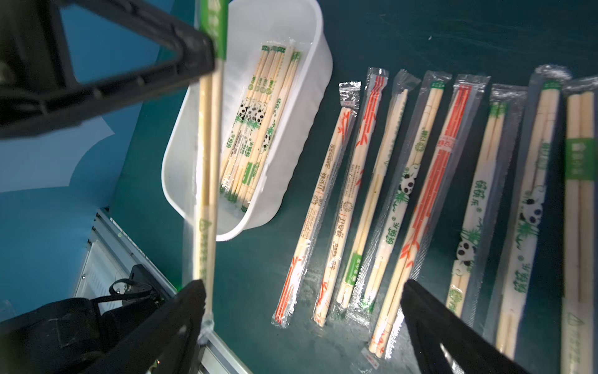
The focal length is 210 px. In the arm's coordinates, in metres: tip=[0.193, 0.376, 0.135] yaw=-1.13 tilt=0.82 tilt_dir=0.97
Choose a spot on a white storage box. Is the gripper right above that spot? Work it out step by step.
White storage box: pixel (268, 29)
Where the gripper would land: (359, 263)
Error right in the image ≈ -0.106 m
Error up in the image ≈ 0.283 m
Image right, in the arm's axes = (cos(yaw), sin(yaw)) = (cos(-1.13), sin(-1.13)) = (0.427, -0.904)
Image up, in the arm's axes = (-sin(yaw), cos(yaw)) = (0.904, 0.427)
Move = error right × image right + error up × image up = -0.106 × (0.427, -0.904) + 0.283 × (0.904, 0.427) = (0.211, 0.217) m
Goal = tip + move = (0.193, 0.376) + (0.211, 0.217) = (0.404, 0.593) m
Length of the move = √(0.211² + 0.217²) = 0.303 m
Lined up (within 0.02 m)? 0.303 ≥ 0.02, so no
